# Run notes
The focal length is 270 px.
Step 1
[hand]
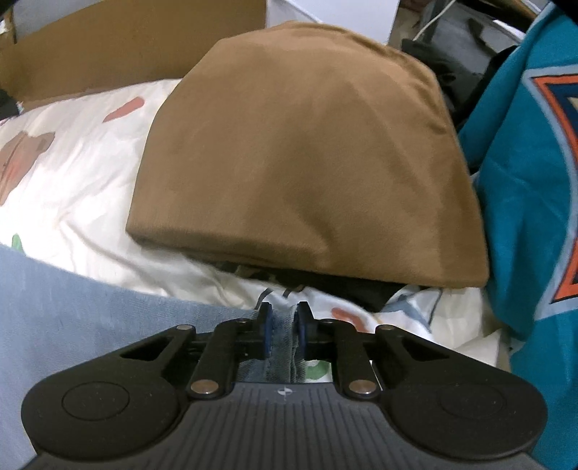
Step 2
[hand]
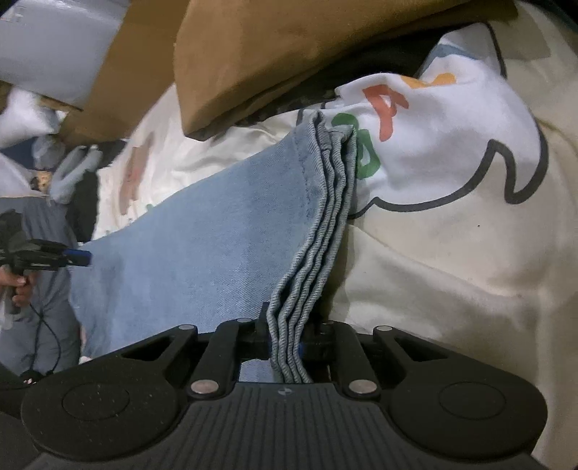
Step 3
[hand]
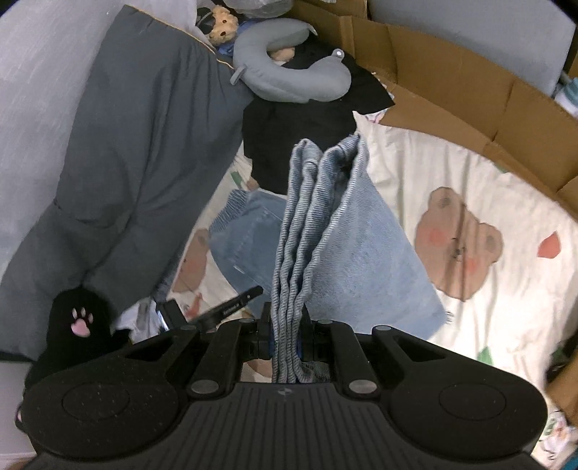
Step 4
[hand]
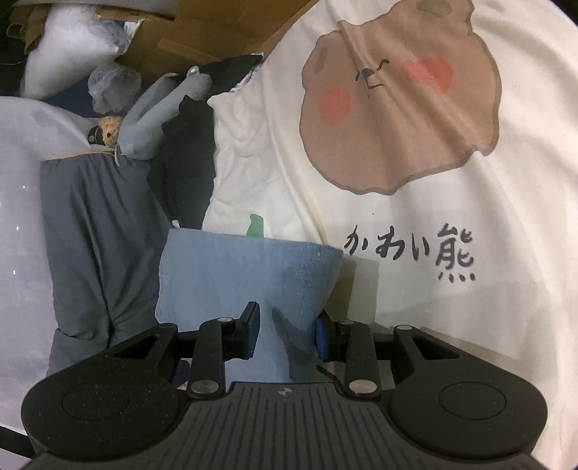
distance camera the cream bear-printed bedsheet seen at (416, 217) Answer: about 0.131 metres
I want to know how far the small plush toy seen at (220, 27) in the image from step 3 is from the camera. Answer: about 0.468 metres
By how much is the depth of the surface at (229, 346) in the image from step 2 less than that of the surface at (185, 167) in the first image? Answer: 0.093 metres
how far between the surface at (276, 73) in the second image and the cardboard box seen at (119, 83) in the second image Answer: about 0.720 metres
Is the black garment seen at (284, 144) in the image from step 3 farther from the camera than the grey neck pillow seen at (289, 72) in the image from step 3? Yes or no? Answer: yes
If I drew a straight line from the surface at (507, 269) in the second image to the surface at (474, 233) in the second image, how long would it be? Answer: about 0.021 metres
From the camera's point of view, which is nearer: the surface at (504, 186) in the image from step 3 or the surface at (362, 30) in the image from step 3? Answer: the surface at (504, 186) in the image from step 3
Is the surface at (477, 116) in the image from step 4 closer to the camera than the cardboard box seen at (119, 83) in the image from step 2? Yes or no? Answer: yes
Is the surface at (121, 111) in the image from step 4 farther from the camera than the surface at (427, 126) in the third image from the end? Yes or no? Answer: yes
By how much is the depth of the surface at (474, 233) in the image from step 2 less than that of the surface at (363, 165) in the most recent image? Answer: 0.086 metres
